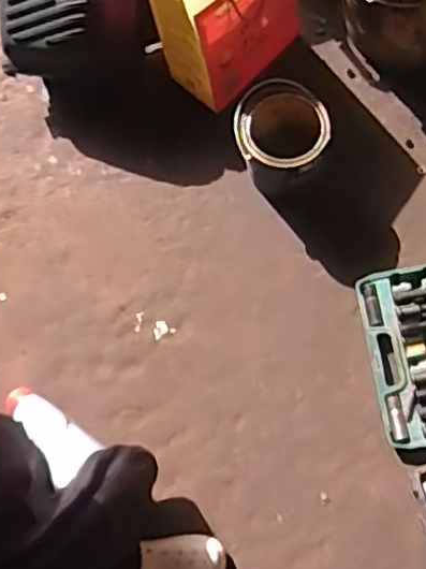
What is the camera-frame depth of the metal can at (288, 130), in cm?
129.9
